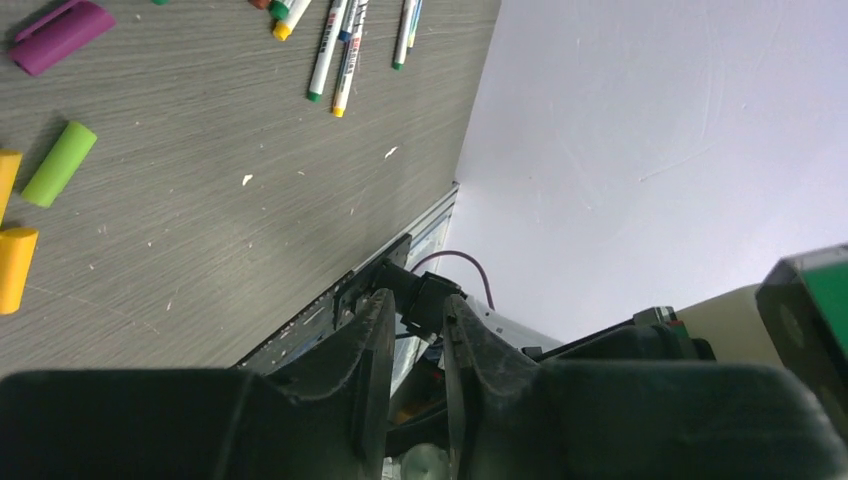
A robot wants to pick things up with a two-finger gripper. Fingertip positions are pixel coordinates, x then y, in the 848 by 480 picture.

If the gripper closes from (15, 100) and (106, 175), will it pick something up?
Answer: Yes

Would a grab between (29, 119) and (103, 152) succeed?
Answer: Yes

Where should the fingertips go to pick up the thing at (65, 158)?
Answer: [[34, 87], [86, 207]]

